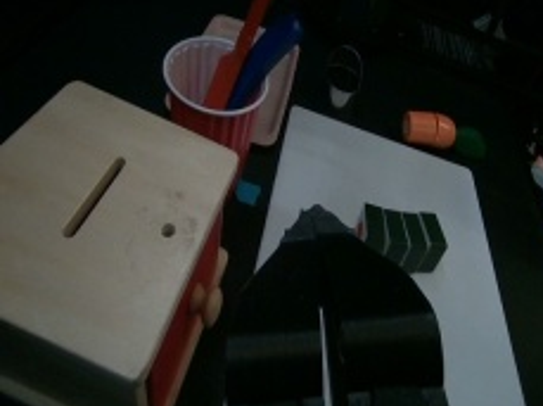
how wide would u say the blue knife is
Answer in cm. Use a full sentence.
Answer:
The blue knife measures 2.7 cm across.
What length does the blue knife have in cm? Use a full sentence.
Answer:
The estimated length of the blue knife is 9.8 cm.
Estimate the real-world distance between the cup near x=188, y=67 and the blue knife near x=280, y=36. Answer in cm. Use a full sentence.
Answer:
Measured point to point, the cup near x=188, y=67 and the blue knife near x=280, y=36 are 11.0 cm apart.
